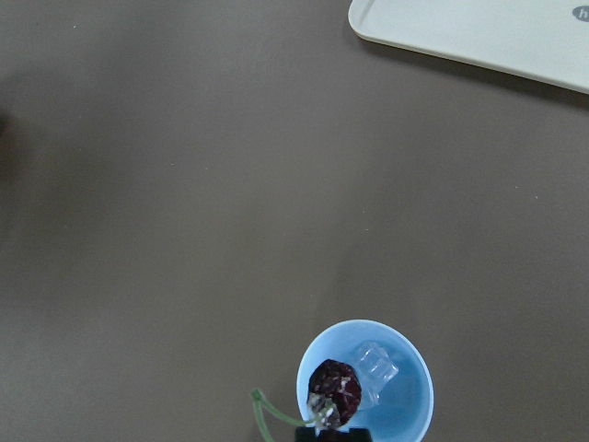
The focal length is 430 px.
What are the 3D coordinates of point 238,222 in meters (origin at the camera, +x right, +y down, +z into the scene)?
(-0.053, 0.003, 0.394)

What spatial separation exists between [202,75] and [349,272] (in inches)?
10.97

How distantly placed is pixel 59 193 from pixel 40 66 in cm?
21.3

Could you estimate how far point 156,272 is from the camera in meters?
0.405

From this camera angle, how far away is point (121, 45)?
1.745 ft

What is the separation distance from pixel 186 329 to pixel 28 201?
27.1cm

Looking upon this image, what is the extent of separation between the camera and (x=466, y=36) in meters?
0.380

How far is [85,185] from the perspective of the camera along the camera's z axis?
18.60 inches

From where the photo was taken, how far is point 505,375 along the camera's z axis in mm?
289

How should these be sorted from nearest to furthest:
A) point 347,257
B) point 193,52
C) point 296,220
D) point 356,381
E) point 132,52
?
point 356,381 → point 347,257 → point 296,220 → point 193,52 → point 132,52

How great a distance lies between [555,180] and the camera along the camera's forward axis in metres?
0.320

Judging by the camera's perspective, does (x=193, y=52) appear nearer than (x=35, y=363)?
No

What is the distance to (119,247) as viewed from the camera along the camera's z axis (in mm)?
429

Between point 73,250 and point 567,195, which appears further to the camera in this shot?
point 73,250

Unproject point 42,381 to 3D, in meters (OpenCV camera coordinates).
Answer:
(-0.241, 0.155, 0.404)

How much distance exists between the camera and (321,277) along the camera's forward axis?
0.352 metres

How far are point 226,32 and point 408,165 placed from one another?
0.268 m

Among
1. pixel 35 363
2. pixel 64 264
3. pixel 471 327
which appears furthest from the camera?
pixel 64 264

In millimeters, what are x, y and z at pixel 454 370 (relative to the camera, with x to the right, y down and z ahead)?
(112, 107, 300)

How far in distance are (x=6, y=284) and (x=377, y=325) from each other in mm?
419

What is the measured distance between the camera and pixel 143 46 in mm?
518

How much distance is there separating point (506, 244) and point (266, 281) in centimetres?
19.2

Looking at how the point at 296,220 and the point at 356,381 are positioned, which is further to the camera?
the point at 296,220
